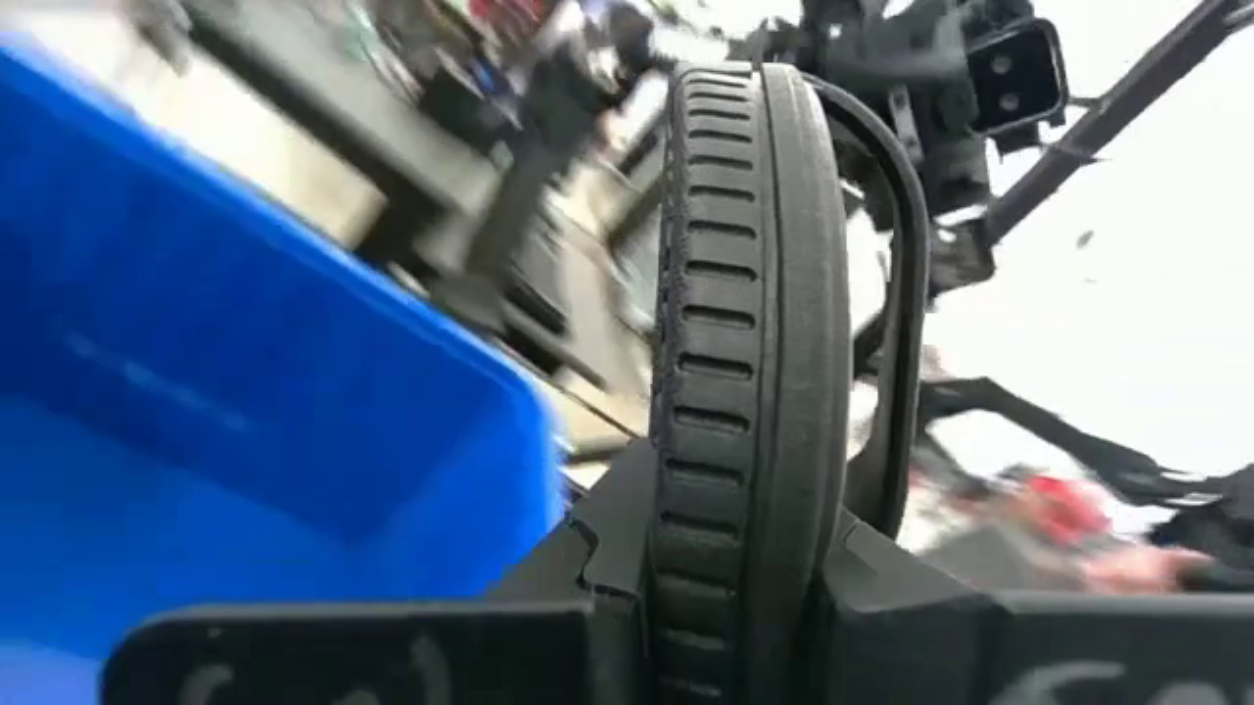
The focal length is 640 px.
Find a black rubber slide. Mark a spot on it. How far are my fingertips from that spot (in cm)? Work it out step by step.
Where the fingertips would meet: at (691, 469), depth ≈ 11.0 cm
Black rubber slide: at (751, 361), depth ≈ 6.8 cm
Ahead = object depth − fingertip depth = 6.8 − 11.0 = -4.2 cm
Right of the fingertips ≈ 0.3 cm
Down from the fingertips ≈ -1.9 cm
Distance = √(ahead² + right² + down²) = √((-4.2)² + 0.3² + (-1.9)²) = 4.6 cm
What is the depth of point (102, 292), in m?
0.38
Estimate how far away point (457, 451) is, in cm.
47.8
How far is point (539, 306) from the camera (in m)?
0.94
